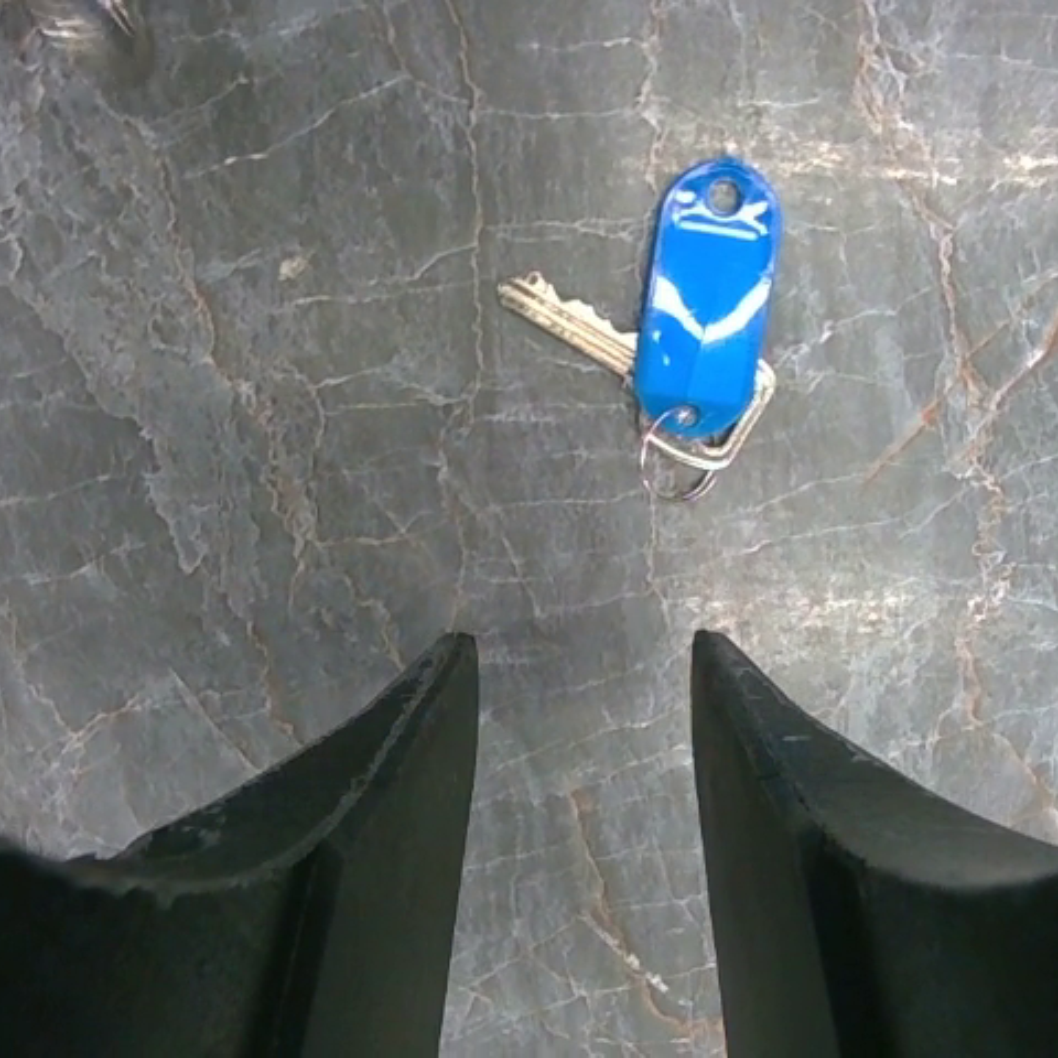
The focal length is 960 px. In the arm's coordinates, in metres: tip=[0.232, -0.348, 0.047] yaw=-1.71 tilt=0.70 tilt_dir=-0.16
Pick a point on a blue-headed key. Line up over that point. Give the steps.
Blue-headed key: pixel (717, 221)
Going straight down, the gripper lands at: (578, 592)
Error right in the image ≈ 0.025 m
Error up in the image ≈ 0.069 m
Image right, in the arm's axes = (cos(yaw), sin(yaw)) = (cos(-1.71), sin(-1.71)) = (-0.139, -0.990)
Image up, in the arm's axes = (-sin(yaw), cos(yaw)) = (0.990, -0.139)
Move = error right × image right + error up × image up = 0.025 × (-0.139, -0.990) + 0.069 × (0.990, -0.139) = (0.065, -0.034) m
Goal = tip + move = (0.232, -0.348) + (0.065, -0.034) = (0.297, -0.382) m
Distance to move = √(0.065² + (-0.034)²) = 0.073 m
Lined up already (within 0.02 m)? 0.073 ≥ 0.02, so no
